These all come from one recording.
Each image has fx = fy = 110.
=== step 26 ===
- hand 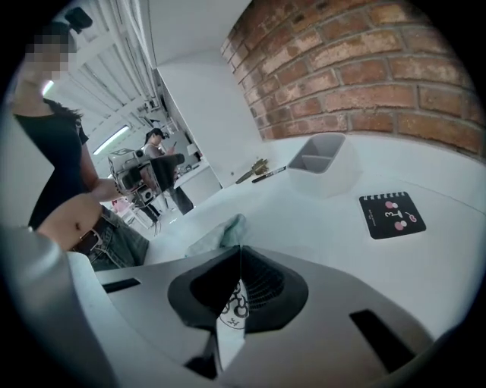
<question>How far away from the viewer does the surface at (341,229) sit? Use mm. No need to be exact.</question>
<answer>131</answer>
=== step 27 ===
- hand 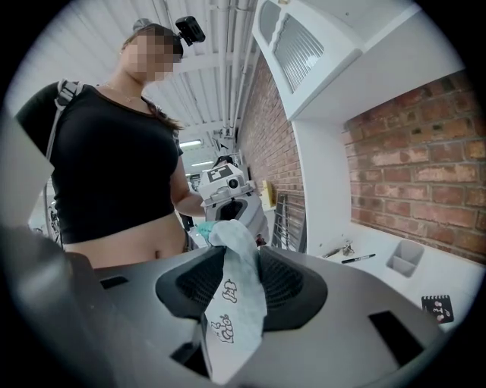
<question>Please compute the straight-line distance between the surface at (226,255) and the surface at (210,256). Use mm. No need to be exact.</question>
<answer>23</answer>
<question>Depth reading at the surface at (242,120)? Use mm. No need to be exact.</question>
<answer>2520</answer>
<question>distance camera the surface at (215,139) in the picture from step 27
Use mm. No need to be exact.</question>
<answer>3704</answer>
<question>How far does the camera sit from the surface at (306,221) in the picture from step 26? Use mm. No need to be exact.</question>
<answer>175</answer>
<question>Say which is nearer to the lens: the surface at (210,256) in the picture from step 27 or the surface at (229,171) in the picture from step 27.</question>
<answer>surface at (210,256) in the picture from step 27</answer>
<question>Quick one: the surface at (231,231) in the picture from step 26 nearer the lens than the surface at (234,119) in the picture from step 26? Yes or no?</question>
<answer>Yes.</answer>
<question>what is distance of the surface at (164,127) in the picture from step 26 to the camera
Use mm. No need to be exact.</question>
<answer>2268</answer>
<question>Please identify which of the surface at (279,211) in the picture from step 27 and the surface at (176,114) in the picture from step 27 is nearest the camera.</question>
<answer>surface at (279,211) in the picture from step 27</answer>
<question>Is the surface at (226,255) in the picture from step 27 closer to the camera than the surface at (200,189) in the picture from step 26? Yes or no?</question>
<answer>Yes.</answer>
